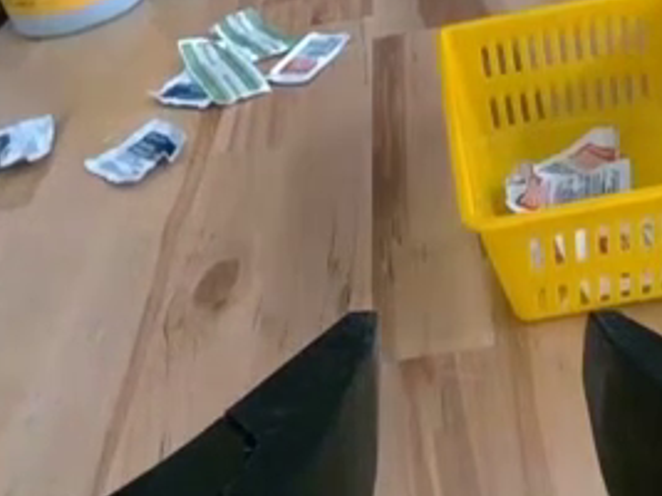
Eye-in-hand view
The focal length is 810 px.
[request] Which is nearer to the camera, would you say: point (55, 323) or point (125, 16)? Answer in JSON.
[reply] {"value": "point (55, 323)"}
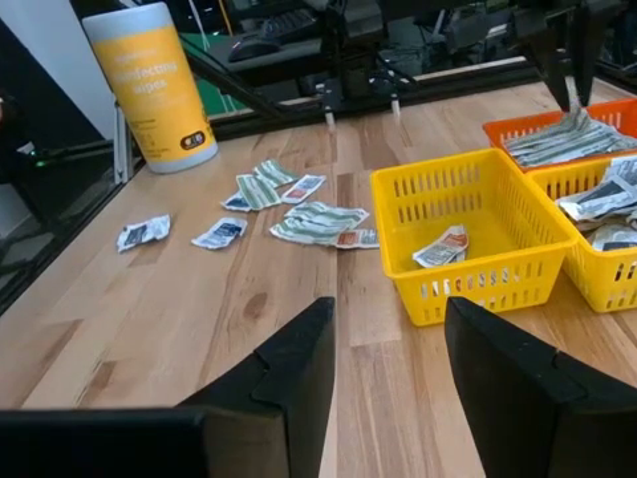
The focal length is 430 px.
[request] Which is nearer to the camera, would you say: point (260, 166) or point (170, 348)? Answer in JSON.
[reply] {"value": "point (170, 348)"}
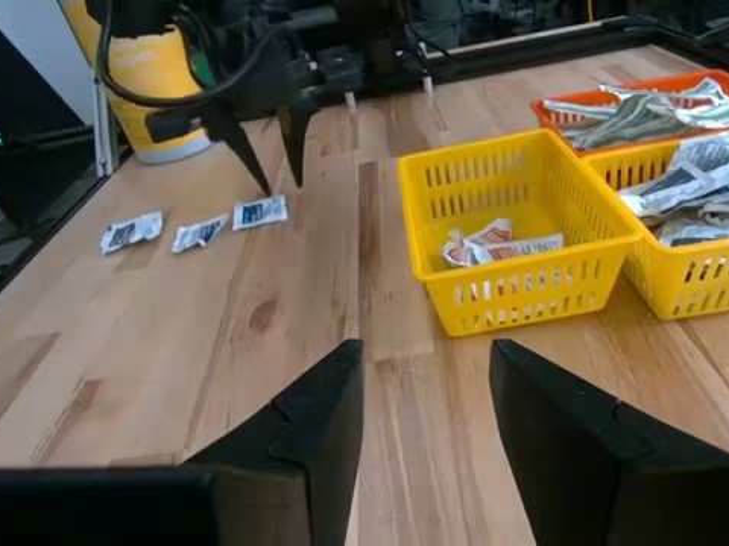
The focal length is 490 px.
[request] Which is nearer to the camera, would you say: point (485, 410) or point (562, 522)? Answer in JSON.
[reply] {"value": "point (562, 522)"}
